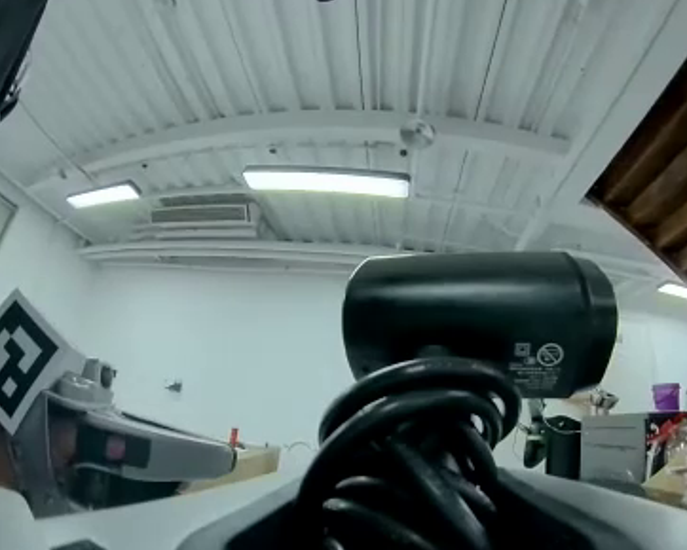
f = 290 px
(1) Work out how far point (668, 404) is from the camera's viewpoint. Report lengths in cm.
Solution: 75 centimetres
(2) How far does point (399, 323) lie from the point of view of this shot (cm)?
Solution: 11 centimetres
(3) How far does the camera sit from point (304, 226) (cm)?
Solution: 318 centimetres
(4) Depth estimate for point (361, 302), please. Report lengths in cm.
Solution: 12 centimetres
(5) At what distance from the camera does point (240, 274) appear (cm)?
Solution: 337 centimetres
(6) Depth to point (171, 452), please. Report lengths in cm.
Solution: 15 centimetres
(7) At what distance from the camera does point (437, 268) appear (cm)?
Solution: 11 centimetres
